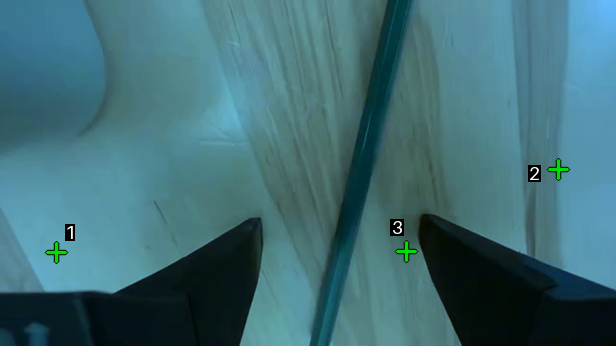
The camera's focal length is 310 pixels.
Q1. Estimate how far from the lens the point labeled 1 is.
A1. 11.0cm

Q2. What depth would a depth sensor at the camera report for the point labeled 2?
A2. 10.2cm

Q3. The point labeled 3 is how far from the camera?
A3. 11.0cm

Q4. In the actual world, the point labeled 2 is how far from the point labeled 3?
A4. 5.6cm

